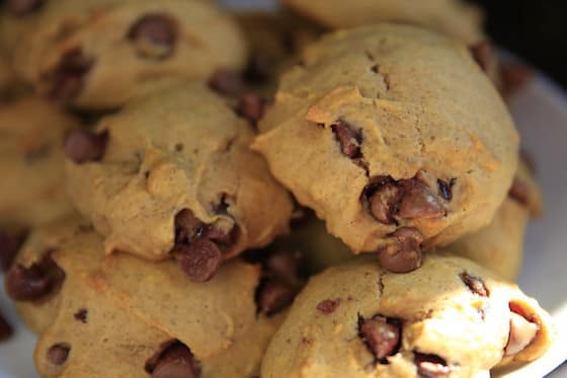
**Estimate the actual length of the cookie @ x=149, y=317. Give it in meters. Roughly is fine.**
About 0.06 meters, I think.

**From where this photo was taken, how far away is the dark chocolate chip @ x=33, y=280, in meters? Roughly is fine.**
About 0.25 meters from the camera.

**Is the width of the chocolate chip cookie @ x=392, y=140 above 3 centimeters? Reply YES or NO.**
YES.

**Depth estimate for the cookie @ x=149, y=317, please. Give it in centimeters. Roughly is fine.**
24 centimeters.

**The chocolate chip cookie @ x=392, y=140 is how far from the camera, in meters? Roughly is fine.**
Maybe 0.24 meters.

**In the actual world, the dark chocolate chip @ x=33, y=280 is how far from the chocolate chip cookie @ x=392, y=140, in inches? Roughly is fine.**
It's about 3 inches.

